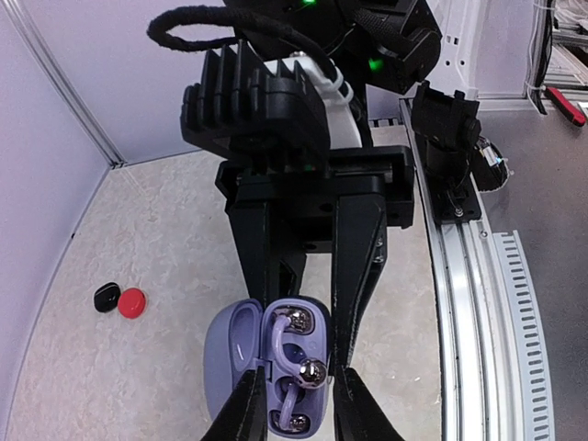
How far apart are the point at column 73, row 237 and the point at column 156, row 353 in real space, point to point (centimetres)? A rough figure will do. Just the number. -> 40
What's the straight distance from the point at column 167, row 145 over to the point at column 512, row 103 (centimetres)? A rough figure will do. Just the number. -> 80
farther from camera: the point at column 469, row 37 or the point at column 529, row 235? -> point at column 529, row 235
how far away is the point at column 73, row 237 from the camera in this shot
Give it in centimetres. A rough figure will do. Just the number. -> 61
